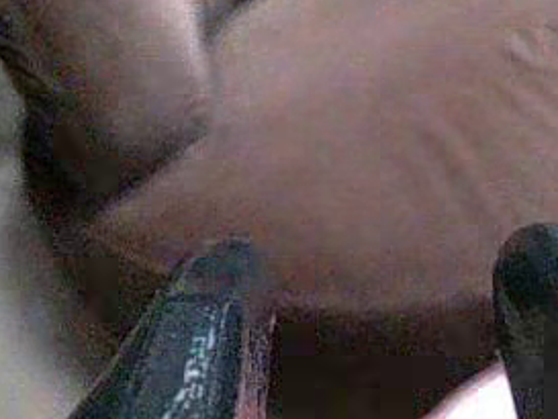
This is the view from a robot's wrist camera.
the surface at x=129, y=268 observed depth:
60.6cm
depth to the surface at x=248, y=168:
59.2cm
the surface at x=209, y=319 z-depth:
7.4cm
